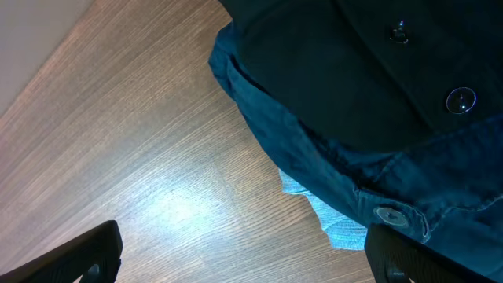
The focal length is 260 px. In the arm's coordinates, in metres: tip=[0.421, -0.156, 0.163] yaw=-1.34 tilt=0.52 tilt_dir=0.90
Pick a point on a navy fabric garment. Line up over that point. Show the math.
Navy fabric garment: at (425, 189)
Where the gripper would land: (296, 182)
Error right in the picture ≈ 0.073 m
Error up in the picture ≈ 0.010 m, after correcting for the viewing angle (in raw pixels, the point is below the landing spot)
Picture right, in the arm's axes = (cos(yaw), sin(yaw)) = (cos(-1.34), sin(-1.34)) = (0.229, -0.973)
Picture up, in the arm's axes = (-sin(yaw), cos(yaw)) = (0.973, 0.229)
Move = error right × picture right + error up × picture up = 0.073 × (0.229, -0.973) + 0.010 × (0.973, 0.229) = (0.026, -0.069) m
Goal = tip + move = (0.421, -0.156) + (0.026, -0.069) = (0.447, -0.225) m
Length of the move = √(0.026² + (-0.069)²) = 0.074 m
Lined up already (within 0.02 m)? 0.074 ≥ 0.02, so no
